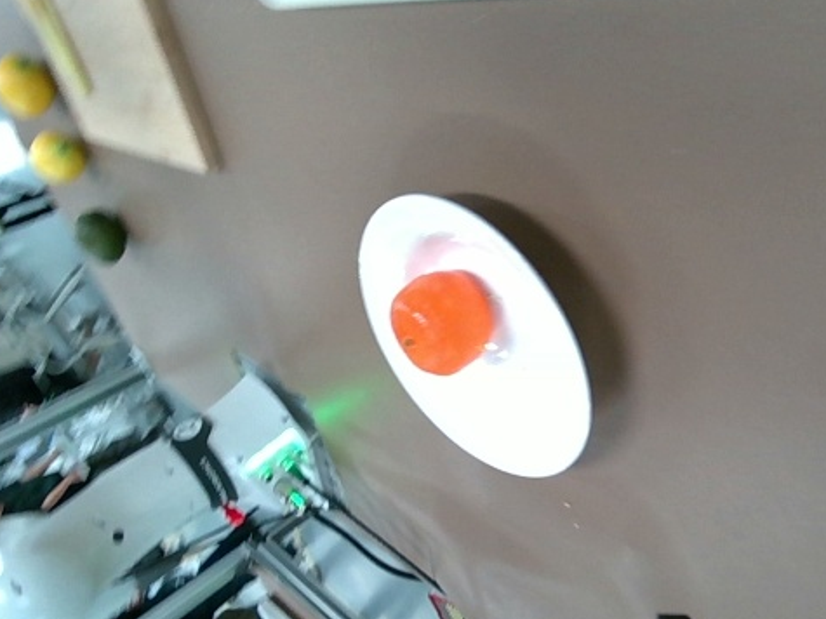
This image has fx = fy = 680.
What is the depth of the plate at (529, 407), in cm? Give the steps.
Actual span ≈ 20.9 cm
Edge pixels: (386, 204), (564, 470)
Apparent span = sqrt((564 - 386)^2 + (470 - 204)^2) = 320 px
Distance = focal length * actual span / apparent span = 680 * 20.9 / 320 = 44.4 cm
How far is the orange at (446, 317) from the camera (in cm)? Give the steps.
Actual span ≈ 6.9 cm
Edge pixels: (401, 348), (488, 290)
Apparent span = sqrt((488 - 401)^2 + (348 - 290)^2) = 105 px
Distance = focal length * actual span / apparent span = 680 * 6.9 / 105 = 44.7 cm
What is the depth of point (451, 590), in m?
0.823
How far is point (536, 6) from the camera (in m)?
0.323
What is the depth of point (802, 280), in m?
0.301
